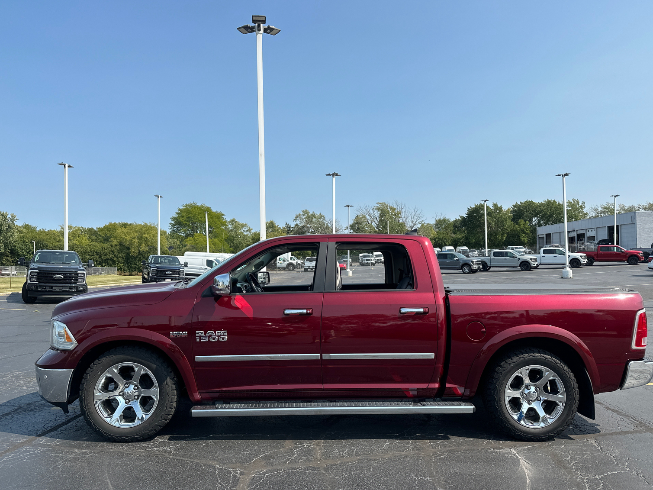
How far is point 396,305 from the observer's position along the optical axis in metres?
4.09

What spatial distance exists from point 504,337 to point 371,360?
117 cm

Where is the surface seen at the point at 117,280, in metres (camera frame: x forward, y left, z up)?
(36.02, 16.05, -2.75)

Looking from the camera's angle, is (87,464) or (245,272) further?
(245,272)

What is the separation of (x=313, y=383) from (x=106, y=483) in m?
1.72

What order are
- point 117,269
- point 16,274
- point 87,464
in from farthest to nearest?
point 117,269 → point 16,274 → point 87,464

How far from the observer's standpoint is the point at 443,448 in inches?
158

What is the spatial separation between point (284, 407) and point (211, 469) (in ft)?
2.37

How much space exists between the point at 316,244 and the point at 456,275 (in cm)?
3106

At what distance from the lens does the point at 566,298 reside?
4.13m

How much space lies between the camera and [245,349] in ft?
13.3

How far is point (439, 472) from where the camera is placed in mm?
3531

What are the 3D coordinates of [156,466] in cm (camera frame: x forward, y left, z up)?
(369, 134, -175)

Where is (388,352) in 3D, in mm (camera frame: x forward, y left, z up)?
(4033, -536, -928)

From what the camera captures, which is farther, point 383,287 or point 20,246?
point 20,246

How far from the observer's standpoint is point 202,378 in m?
4.11

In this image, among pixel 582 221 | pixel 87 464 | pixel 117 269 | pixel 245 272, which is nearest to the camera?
pixel 87 464

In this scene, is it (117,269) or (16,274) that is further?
(117,269)

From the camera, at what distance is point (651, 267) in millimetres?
27325

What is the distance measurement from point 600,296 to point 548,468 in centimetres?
156

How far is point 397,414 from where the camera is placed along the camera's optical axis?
4960mm

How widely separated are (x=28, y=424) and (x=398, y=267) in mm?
4035

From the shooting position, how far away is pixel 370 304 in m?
4.10
